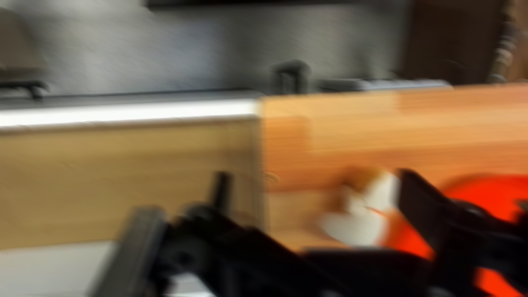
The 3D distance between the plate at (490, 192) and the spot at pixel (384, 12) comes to 658 millimetres.
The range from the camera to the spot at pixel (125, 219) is 352 millimetres.
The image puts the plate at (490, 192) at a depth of 258 millimetres.
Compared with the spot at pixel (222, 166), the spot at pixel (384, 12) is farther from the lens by 437 millimetres.
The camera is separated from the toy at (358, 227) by 235 millimetres.
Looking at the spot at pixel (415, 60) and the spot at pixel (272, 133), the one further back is the spot at pixel (415, 60).
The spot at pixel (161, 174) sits 338 millimetres from the camera.
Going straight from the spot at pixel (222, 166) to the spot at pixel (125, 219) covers 130 millimetres.
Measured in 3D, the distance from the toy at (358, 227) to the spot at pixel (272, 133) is 99 millimetres.
